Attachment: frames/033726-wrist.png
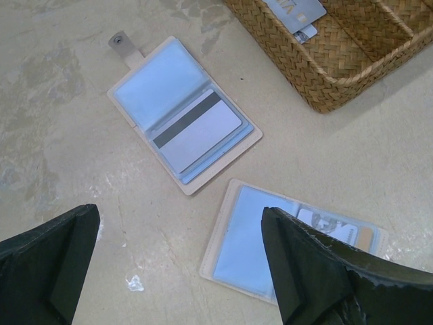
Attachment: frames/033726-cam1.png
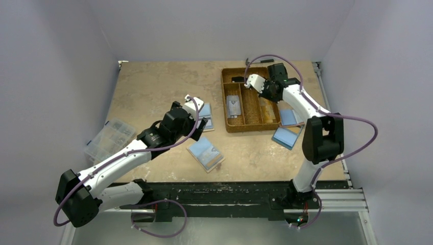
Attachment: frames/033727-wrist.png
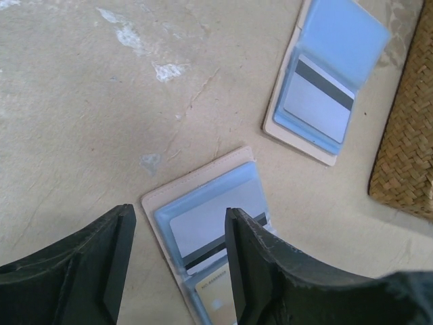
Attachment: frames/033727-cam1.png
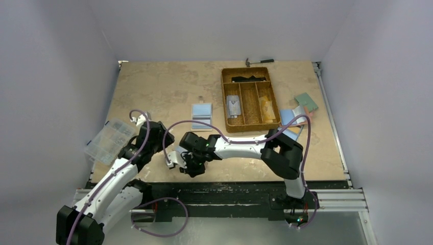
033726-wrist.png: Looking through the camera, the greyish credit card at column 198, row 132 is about 0.313 m away.
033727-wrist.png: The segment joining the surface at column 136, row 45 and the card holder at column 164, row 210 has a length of 0.122 m.
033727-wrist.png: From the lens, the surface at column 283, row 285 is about 0.063 m away.
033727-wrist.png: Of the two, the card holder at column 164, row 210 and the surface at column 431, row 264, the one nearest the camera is the card holder at column 164, row 210.
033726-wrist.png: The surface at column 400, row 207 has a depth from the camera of 0.297 m.
